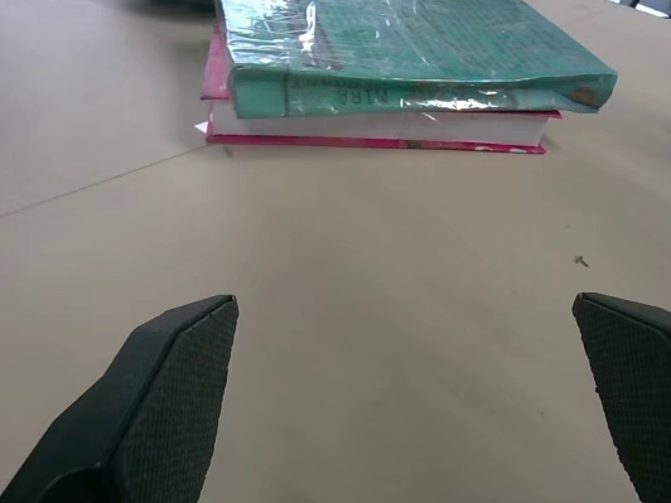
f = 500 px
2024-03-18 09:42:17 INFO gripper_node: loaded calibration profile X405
Please tell me the depth of the surface at <486, 430> as seen from the camera. [meters] Roughly is fine.
0.15m

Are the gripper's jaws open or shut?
The gripper's jaws are open.

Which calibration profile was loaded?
The calibration profile loaded was X405.

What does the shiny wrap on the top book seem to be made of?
Clear plastic

Please tell me the depth of the thinner pink book @ <373, 131> as seen from the camera. [meters] Roughly is fine.
0.29m

How far do you reckon the surface at <555, 32> is from the thinner pink book @ <373, 131> (meters)? Roughly is fine.
0.17m

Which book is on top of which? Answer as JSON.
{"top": "green book", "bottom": "pink book"}

The surface at <643, 401> is how far from the camera (meters)? Roughly is fine.
0.07m

